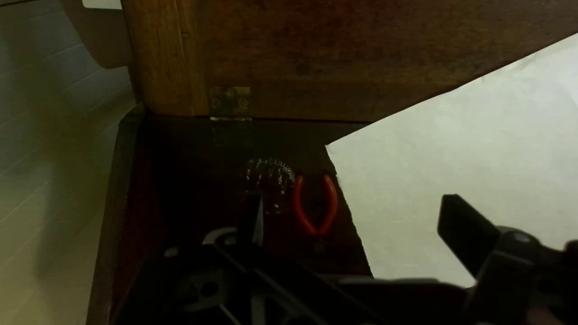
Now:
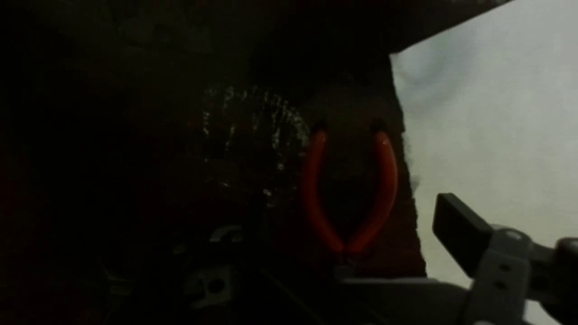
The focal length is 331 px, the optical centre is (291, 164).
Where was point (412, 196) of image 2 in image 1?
[346, 203]
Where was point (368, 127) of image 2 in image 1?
[320, 173]
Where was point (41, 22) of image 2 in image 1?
[181, 137]
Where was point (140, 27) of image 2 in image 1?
[223, 137]
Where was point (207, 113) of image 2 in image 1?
[248, 170]
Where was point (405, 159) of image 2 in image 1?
[339, 186]
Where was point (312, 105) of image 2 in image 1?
[295, 164]
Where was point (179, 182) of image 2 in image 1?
[232, 203]
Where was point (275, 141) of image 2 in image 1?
[280, 180]
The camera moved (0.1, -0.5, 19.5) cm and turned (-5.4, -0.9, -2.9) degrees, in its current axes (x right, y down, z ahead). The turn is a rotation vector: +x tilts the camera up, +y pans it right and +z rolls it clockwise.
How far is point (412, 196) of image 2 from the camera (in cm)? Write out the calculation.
In image 1: (346, 203)
Lens distortion: small
Corrected for the turn = (346, 203) rotated by (5.4, 0.9, 2.9) degrees = (350, 175)
Disparity in x = 350 - 412 = -62 px
Pixels from centre = 350 - 291 = 59 px
Depth = (focal length * move right - pixels from centre * move ahead) / disparity = (331 * 0.1 - 59 * 19.5) / (-62) = (33.1 - 1150.5) / (-62) = -1117.4 / (-62) = 18.0 cm
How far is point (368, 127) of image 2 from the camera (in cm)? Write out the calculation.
In image 1: (320, 173)
Lens distortion: small
Corrected for the turn = (320, 173) rotated by (5.4, 0.9, 2.9) degrees = (326, 143)
Disparity in x = 326 - 368 = -42 px
Pixels from centre = 326 - 291 = 35 px
Depth = (focal length * move right - pixels from centre * move ahead) / disparity = (331 * 0.1 - 35 * 19.5) / (-42) = (33.1 - 682.5) / (-42) = -649.4 / (-42) = 15.5 cm
